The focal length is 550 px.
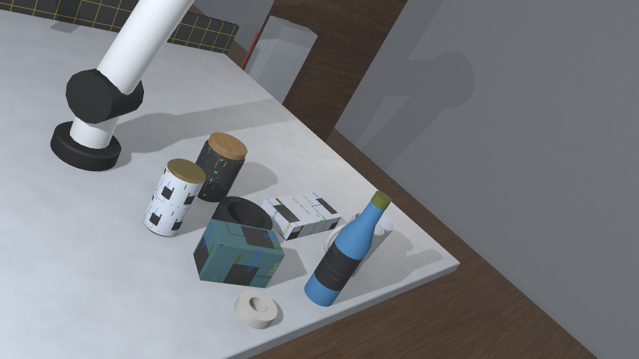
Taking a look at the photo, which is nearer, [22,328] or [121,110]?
[22,328]

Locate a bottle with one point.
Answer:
(346,253)

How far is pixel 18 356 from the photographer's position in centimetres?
61.9

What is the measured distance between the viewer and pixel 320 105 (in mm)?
2944

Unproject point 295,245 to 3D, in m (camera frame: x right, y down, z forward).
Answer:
(-0.048, 0.133, 1.107)

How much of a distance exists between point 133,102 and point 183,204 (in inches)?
8.65

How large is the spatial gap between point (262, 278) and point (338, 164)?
0.712m

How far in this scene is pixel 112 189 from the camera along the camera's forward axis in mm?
961

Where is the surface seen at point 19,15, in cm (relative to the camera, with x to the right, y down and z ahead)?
(-74.7, -40.9, 136.6)

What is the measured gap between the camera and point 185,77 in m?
1.566

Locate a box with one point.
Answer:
(300, 215)

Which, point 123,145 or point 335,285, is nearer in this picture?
point 335,285

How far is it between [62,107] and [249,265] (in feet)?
1.765

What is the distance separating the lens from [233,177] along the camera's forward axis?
107.1 cm

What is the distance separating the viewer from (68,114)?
43.14 inches

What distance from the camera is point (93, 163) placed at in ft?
3.161

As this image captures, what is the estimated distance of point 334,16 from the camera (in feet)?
8.390

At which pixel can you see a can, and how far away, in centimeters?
(174,197), 88.3 centimeters

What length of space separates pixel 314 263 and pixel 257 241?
213 mm

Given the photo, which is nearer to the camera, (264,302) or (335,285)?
(264,302)
